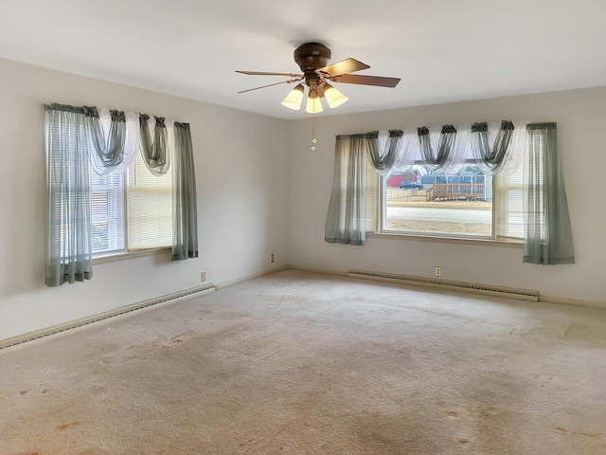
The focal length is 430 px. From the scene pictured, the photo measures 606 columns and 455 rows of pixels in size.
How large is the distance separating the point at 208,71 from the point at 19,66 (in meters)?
1.54

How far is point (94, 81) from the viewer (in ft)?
13.4

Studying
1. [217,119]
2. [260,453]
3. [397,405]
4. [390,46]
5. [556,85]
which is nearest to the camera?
[260,453]

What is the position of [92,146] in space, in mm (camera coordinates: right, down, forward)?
(-1972, -758, 4004)

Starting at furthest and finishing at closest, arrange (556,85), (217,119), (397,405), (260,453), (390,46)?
1. (217,119)
2. (556,85)
3. (390,46)
4. (397,405)
5. (260,453)

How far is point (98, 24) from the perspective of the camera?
2.77 metres

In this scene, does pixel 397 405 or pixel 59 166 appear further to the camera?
pixel 59 166

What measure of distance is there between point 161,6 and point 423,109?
3.84 meters

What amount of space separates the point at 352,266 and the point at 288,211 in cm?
138

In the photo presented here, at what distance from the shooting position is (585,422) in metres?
2.44

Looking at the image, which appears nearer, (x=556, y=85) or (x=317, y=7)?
(x=317, y=7)

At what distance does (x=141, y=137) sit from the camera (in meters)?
4.43

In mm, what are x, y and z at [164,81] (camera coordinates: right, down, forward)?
(-1378, -1453, 4250)

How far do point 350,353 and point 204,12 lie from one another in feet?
8.73

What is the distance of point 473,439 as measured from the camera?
2.28 m

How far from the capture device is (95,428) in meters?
2.39

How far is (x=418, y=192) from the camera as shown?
5.77 metres

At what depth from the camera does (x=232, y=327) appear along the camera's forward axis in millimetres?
4062

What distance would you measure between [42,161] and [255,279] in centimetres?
313

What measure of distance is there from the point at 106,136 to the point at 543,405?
4186mm

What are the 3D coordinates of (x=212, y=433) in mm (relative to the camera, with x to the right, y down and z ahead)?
(-495, 1127, 2342)

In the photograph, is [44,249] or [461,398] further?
[44,249]

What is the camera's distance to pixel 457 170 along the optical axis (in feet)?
17.3
